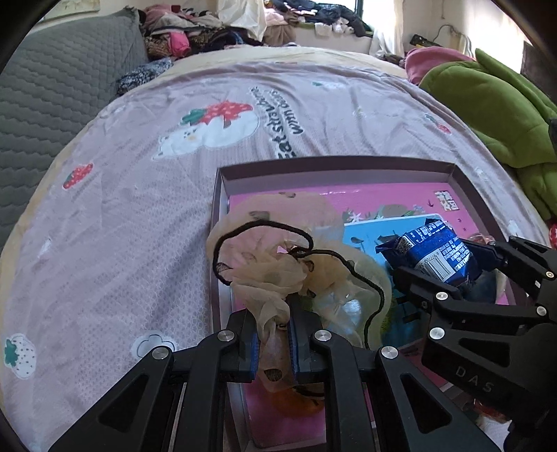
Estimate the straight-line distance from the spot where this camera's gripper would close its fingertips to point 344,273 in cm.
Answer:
4.8

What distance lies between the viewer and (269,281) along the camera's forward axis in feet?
0.298

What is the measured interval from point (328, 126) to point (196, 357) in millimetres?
313

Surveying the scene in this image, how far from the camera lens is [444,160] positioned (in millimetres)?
250

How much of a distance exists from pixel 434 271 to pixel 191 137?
30.7 cm

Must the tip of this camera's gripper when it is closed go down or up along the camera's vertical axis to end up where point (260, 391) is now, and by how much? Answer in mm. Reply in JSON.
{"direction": "down", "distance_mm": 63}

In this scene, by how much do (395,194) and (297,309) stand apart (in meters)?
0.181

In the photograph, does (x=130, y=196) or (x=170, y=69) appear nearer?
(x=130, y=196)

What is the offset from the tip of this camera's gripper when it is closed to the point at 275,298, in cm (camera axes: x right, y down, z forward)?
(0.1, -1.0, -4.5)

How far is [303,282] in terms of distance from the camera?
98 mm

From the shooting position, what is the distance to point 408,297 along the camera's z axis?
0.108 metres

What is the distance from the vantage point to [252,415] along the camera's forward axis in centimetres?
10.2

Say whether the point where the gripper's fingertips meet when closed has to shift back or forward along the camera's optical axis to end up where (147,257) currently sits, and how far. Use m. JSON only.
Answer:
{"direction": "forward", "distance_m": 0.031}

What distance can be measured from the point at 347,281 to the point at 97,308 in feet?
0.646

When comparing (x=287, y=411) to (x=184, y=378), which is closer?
(x=184, y=378)

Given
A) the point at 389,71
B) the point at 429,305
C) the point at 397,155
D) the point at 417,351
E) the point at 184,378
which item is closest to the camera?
the point at 184,378

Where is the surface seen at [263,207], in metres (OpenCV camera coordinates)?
(-0.005, -0.013, 0.086)

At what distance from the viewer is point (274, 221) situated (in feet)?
0.278

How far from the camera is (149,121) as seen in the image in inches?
11.82

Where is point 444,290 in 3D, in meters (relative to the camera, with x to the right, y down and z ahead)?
(0.092, 0.028, 0.087)

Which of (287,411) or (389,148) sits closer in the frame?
(287,411)

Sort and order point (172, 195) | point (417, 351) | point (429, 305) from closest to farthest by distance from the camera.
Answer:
point (429, 305), point (417, 351), point (172, 195)

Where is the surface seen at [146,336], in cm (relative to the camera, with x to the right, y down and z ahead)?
(-9.4, 7.1, 12.5)

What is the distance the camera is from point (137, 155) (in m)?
0.244

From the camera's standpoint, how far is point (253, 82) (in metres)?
0.381

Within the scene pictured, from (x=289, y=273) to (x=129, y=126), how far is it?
0.428m

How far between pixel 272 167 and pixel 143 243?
139 mm
